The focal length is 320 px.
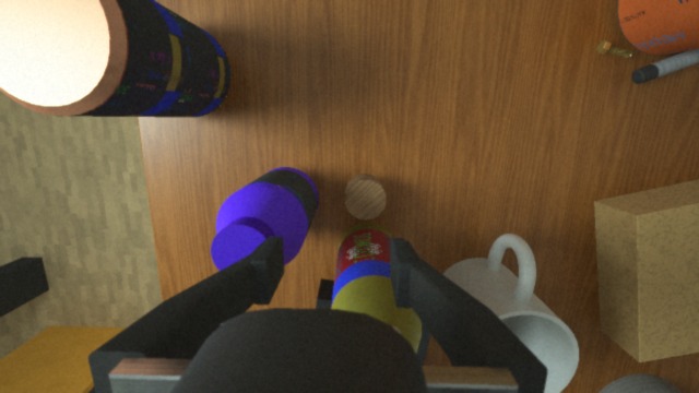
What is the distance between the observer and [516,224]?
26.9 cm

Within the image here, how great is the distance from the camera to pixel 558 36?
23.4cm

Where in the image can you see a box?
(650, 271)

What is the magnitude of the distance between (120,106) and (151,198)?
14.1cm

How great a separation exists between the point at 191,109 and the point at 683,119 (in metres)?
0.37

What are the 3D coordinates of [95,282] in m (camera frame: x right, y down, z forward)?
(-0.994, 0.336, 1.245)

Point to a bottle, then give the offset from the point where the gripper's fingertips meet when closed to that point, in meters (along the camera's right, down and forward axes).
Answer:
[370,280], offset (0.018, 0.017, 0.019)

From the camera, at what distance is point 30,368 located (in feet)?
3.52

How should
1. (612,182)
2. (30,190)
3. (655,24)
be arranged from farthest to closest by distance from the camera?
(30,190) → (612,182) → (655,24)

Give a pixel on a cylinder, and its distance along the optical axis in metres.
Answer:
(365,197), 0.236 metres

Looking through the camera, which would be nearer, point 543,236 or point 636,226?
point 636,226

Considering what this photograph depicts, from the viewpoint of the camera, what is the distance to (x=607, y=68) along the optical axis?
0.784 ft

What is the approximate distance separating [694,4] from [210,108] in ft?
1.00

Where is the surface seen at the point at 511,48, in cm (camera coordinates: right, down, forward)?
(12.1, -11.0, 23.7)

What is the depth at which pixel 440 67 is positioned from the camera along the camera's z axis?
240mm

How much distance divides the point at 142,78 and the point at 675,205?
0.34 metres

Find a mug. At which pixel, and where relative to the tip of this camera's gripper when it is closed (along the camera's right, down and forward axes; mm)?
[519, 301], offset (118, 40, 54)

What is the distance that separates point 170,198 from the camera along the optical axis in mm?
267

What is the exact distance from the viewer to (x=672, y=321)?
242 millimetres

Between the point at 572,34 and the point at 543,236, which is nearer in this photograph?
the point at 572,34

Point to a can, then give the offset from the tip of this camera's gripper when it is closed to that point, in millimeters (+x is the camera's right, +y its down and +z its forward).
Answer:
[109,59], offset (-90, -84, -28)

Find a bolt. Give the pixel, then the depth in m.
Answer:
[613, 49], 0.230 m

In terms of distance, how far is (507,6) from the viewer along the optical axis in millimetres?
230
